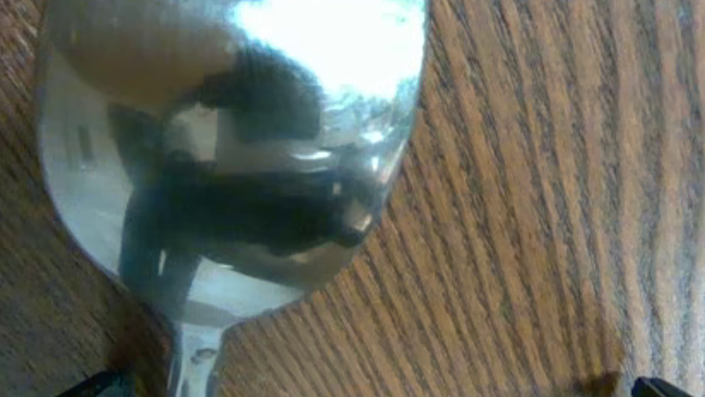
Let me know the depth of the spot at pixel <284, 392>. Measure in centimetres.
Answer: Maybe 9.7 centimetres.
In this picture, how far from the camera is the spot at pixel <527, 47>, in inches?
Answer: Depth: 2.8 inches.
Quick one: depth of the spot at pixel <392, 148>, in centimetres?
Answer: 7.2 centimetres.
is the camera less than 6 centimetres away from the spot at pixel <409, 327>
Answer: No.
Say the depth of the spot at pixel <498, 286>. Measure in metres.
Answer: The camera is 0.088 metres from the spot at pixel <498, 286>.
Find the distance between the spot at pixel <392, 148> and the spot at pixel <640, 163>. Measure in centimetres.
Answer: That's roughly 3.7 centimetres.
